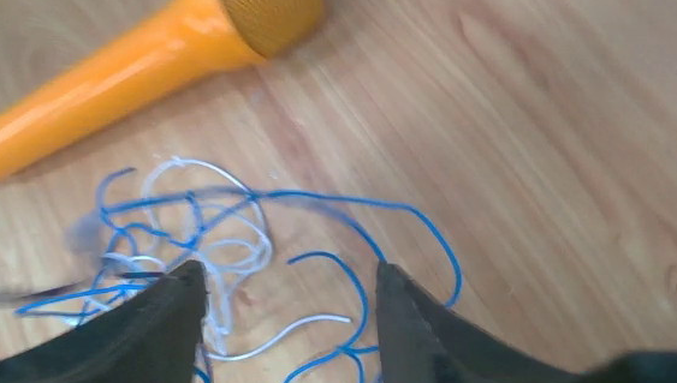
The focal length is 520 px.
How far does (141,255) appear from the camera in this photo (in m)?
0.261

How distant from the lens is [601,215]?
0.642 feet

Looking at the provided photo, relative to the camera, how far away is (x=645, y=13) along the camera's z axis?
0.647 ft

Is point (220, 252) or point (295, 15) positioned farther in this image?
point (220, 252)

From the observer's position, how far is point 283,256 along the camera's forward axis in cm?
23.5

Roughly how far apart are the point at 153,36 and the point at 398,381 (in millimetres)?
184

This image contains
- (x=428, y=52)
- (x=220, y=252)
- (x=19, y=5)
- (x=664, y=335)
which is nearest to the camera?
(x=664, y=335)

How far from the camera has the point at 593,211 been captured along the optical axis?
0.197 m

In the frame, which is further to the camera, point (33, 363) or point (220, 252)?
point (220, 252)

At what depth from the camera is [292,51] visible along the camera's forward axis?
0.242 metres

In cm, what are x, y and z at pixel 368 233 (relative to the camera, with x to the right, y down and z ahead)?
(1.3, 1.8, 22.3)

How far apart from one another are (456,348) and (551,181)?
0.137 metres

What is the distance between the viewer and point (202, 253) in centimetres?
25.0

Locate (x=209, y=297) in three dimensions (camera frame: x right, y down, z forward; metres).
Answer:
(-0.063, 0.052, 0.246)

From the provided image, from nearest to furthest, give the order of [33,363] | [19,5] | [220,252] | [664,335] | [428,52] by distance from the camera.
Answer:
1. [33,363]
2. [664,335]
3. [428,52]
4. [220,252]
5. [19,5]

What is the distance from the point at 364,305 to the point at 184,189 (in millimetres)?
108

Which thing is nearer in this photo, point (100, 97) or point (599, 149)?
point (599, 149)

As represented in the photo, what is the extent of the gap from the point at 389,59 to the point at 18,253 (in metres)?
0.239

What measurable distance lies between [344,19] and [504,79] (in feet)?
0.247

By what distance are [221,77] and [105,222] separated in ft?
0.333

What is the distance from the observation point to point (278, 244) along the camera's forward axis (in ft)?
0.776

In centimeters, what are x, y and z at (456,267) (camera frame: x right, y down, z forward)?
(4.7, 3.1, 21.0)

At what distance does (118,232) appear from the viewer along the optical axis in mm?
267
